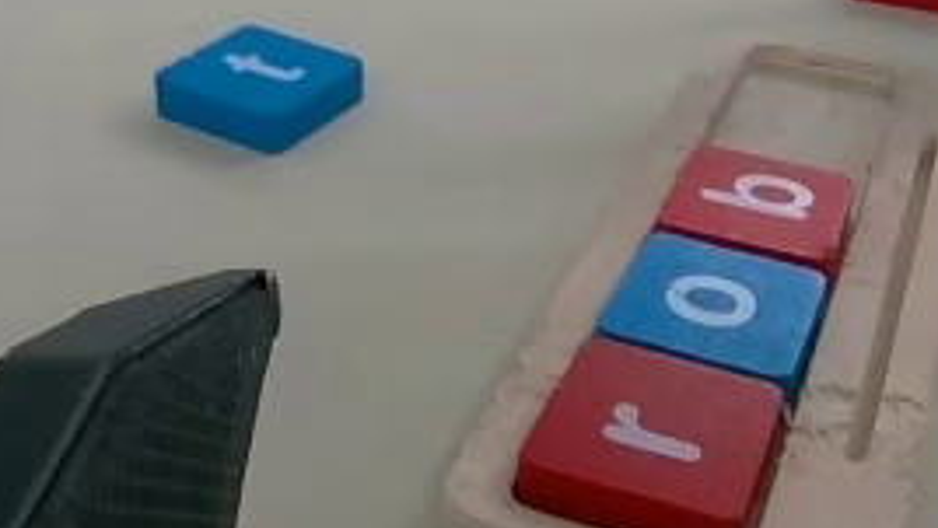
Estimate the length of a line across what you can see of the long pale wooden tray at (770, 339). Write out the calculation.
Real size ~ 6.7 cm
Opposite edges: (566, 281), (932, 386)
Size in the image = sqrt((932 - 566)**2 + (386 - 281)**2) = 381 px
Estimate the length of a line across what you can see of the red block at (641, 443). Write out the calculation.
Real size ~ 3.5 cm
Opposite edges: (543, 415), (769, 480)
Size in the image = sqrt((769 - 543)**2 + (480 - 415)**2) = 235 px
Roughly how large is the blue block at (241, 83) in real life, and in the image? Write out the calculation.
Real size ~ 3.7 cm
Opposite edges: (173, 63), (341, 113)
Size in the image = sqrt((341 - 173)**2 + (113 - 63)**2) = 175 px
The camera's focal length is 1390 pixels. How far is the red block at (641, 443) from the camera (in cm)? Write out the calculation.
Depth = focal length * real size / size in the image = 1390 * 3.5 / 235 = 20.7 cm
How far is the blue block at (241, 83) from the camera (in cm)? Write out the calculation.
Depth = focal length * real size / size in the image = 1390 * 3.7 / 175 = 29.4 cm
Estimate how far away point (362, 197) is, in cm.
27.8
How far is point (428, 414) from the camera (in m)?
0.224
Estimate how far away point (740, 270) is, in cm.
24.5
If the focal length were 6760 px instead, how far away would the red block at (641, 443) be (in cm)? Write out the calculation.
Depth = focal length * real size / size in the image = 6760 * 3.5 / 235 = 100.7 cm
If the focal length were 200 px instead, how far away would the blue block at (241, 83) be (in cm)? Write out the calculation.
Depth = focal length * real size / size in the image = 200 * 3.7 / 175 = 4.2 cm
